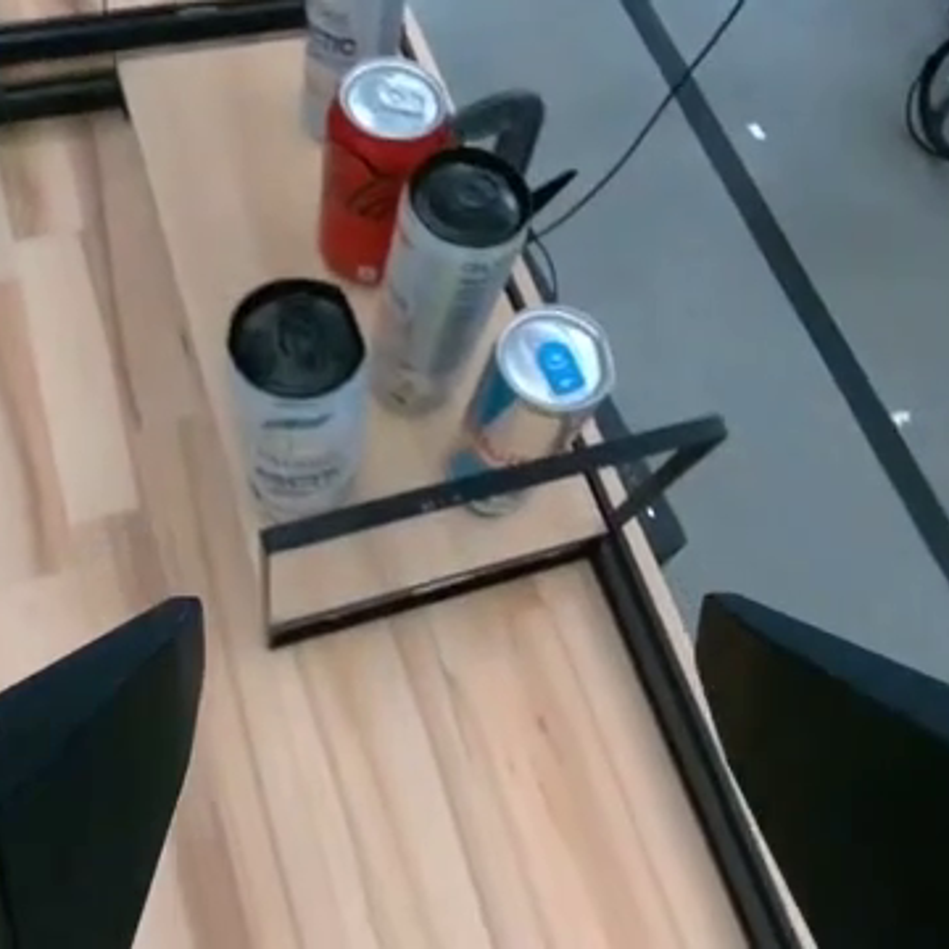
- depth at the red Coca-Cola can at column 391, row 109 (inches): 16.7
- wrist-cam fingertip alignment to the red Coca-Cola can at column 391, row 109 (inches): 0.2 to the left and 3.1 up
